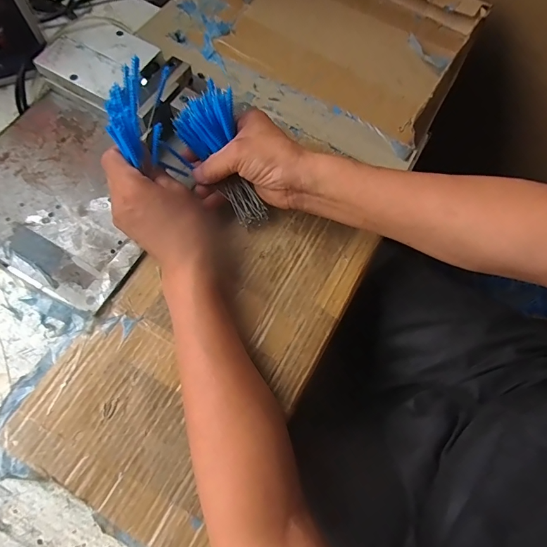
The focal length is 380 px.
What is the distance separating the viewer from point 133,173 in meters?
0.34

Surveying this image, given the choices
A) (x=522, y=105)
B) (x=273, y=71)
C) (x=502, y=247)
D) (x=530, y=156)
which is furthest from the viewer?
(x=530, y=156)

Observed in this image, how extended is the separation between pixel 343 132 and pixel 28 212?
0.38 meters

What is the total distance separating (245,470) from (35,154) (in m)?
0.41

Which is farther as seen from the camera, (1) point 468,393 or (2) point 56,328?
(1) point 468,393

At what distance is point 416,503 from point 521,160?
0.77 meters

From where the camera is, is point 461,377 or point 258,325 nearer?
point 258,325

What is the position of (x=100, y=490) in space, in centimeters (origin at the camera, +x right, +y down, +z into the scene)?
(-15.0, 19.0, 33.2)

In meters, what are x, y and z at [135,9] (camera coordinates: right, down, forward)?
(-0.202, -0.388, 0.558)

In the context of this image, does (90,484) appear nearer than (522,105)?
Yes

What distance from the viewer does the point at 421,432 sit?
412mm

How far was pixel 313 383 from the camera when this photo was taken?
45.3 centimetres

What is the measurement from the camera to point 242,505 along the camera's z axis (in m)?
0.27

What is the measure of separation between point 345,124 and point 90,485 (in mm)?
480

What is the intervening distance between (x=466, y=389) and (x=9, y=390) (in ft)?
1.55

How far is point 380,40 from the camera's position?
1.802 feet

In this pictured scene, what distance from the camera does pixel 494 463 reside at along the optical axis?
11.95 inches

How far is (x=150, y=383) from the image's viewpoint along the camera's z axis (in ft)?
1.20

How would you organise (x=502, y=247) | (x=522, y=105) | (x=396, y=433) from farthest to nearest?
(x=522, y=105) → (x=396, y=433) → (x=502, y=247)

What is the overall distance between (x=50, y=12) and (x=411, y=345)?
2.156ft

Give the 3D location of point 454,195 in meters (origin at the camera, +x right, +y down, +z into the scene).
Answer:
(0.152, -0.065, 0.320)

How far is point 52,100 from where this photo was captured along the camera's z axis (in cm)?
46.9

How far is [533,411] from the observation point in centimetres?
32.1
